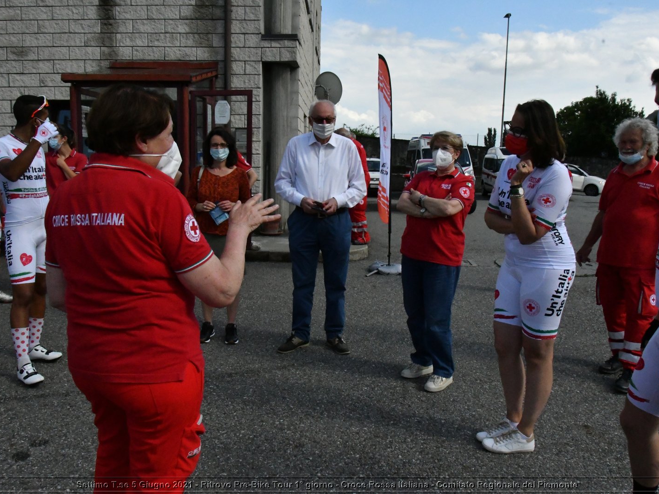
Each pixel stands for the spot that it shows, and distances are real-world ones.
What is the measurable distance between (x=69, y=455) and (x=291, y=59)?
27.5 ft

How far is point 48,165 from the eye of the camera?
4.93 m

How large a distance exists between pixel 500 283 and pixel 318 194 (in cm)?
199

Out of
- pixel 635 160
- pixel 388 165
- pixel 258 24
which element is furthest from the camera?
pixel 258 24

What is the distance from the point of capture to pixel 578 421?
11.1 ft

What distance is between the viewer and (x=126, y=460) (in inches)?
70.9

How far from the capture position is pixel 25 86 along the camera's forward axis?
9882 millimetres

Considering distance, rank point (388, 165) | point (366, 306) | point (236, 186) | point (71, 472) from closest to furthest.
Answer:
point (71, 472)
point (236, 186)
point (366, 306)
point (388, 165)

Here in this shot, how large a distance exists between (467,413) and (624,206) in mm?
1952

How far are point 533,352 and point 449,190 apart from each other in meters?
1.34

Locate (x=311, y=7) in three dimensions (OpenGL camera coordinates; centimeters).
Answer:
(-45, 618, -1395)

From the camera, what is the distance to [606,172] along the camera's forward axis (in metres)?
41.2

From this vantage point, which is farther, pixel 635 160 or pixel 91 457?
pixel 635 160

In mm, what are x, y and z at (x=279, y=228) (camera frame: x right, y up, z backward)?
(-966, 371, -10536)

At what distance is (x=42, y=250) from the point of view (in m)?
4.18

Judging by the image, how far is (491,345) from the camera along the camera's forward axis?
475 cm

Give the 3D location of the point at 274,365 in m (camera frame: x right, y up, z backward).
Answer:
(-0.43, -0.93, -4.26)

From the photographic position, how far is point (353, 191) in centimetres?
462

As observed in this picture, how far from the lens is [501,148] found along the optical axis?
1069 inches

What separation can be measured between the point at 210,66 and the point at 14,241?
6605 mm

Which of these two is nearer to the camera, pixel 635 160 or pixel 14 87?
pixel 635 160

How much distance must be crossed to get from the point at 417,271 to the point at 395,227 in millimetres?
9808

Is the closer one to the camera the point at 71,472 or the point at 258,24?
the point at 71,472
